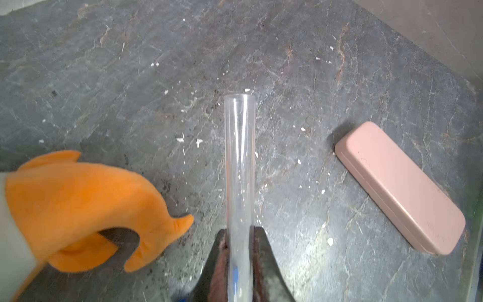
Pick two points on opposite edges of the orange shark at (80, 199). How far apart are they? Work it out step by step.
Real span ≈ 11.7 cm
Edges: (68, 150), (98, 265)
Span in the image = sqrt((98 - 68)^2 + (265 - 150)^2) = 119 px
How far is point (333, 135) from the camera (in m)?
0.264
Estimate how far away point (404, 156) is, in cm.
23.1
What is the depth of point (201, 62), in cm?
27.8
